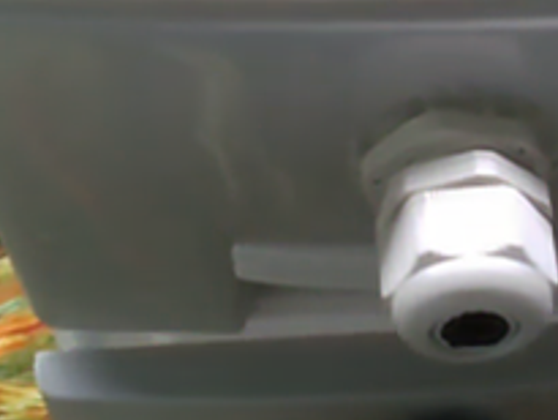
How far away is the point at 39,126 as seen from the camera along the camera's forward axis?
194 mm

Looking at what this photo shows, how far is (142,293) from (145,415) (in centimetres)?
3.2

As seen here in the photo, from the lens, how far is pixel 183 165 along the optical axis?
0.648ft

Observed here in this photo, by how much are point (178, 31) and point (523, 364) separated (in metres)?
0.102

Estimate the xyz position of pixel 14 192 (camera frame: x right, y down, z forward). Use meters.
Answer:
(-0.042, -0.003, 0.207)

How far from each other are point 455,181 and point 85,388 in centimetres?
10.0

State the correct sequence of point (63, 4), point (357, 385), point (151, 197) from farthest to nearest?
point (357, 385) > point (151, 197) > point (63, 4)

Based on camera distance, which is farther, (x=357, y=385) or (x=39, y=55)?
(x=357, y=385)

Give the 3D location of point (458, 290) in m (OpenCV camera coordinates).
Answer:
(0.024, 0.011, 0.167)

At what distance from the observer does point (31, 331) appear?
356 millimetres

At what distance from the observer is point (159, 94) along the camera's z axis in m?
0.185

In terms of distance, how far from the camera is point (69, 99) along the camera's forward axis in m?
0.188

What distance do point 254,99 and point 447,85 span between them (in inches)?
1.13

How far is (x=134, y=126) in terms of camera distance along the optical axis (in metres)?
0.192

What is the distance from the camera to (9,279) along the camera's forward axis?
36.6 centimetres

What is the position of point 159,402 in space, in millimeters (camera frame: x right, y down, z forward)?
(-23, 37, 242)

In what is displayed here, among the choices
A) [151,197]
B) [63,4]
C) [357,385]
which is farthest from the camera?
[357,385]

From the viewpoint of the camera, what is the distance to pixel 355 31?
0.567 feet

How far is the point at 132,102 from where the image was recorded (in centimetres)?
18.8

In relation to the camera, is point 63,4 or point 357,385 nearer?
point 63,4

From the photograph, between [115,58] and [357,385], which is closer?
[115,58]

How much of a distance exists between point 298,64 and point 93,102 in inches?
1.25

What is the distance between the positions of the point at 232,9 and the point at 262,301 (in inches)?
2.74
